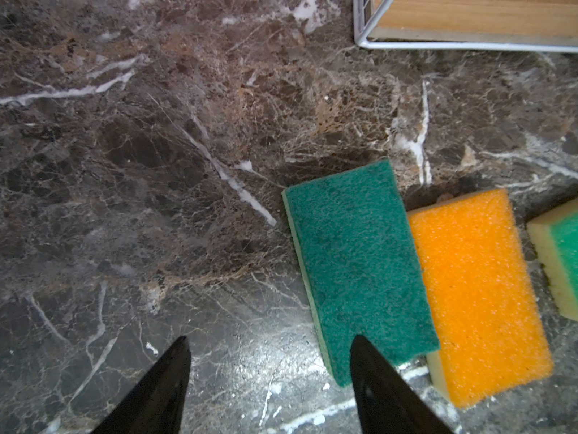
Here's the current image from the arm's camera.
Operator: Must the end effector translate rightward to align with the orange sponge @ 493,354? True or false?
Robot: True.
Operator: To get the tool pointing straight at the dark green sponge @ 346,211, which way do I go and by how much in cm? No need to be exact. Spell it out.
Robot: Right five centimetres; up two centimetres.
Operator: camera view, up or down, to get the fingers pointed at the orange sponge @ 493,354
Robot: Down.
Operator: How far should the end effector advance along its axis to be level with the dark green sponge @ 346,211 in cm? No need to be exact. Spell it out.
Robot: Seven centimetres.
